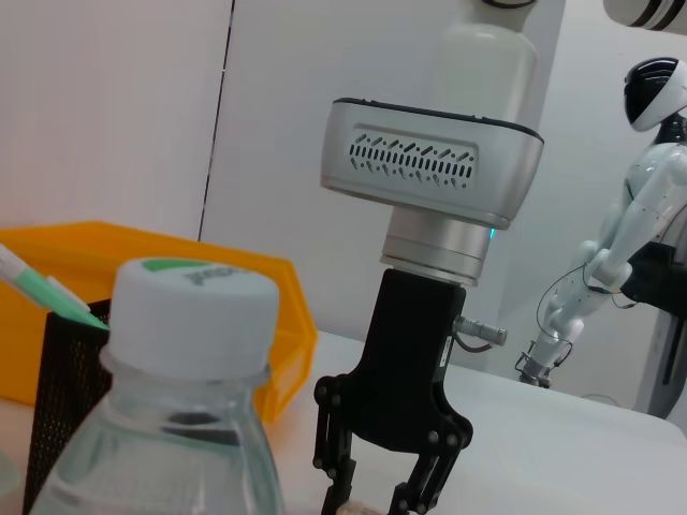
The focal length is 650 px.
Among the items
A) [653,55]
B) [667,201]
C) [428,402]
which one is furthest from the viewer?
[653,55]

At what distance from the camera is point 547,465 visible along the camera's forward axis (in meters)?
0.528

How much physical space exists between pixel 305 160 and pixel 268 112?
7.6cm

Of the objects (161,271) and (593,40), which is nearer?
(161,271)

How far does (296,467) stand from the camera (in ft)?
1.467

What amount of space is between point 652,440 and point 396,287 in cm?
43.0

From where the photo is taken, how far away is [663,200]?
5.600ft

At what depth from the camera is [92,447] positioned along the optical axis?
0.128m

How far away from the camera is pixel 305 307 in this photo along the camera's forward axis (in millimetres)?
560

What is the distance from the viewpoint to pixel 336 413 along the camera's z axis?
35.1cm

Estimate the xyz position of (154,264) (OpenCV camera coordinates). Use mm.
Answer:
(-37, 1, 131)

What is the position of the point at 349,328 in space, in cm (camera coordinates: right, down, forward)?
(1.7, 9.0, 84.8)

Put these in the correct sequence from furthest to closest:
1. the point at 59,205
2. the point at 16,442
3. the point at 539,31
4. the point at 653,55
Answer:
1. the point at 653,55
2. the point at 539,31
3. the point at 59,205
4. the point at 16,442

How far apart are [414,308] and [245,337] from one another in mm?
218

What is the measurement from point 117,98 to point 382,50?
323mm

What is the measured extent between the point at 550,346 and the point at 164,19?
5.006ft

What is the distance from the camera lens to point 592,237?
2409mm

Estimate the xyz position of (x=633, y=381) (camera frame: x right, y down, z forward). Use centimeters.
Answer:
(109.1, 44.7, 242.4)

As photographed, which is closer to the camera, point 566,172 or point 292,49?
point 292,49

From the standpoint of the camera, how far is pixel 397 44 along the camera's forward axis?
78.3cm

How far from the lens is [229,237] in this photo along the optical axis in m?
0.866

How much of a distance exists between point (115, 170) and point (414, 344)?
431 millimetres

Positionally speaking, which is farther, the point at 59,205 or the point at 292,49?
the point at 292,49
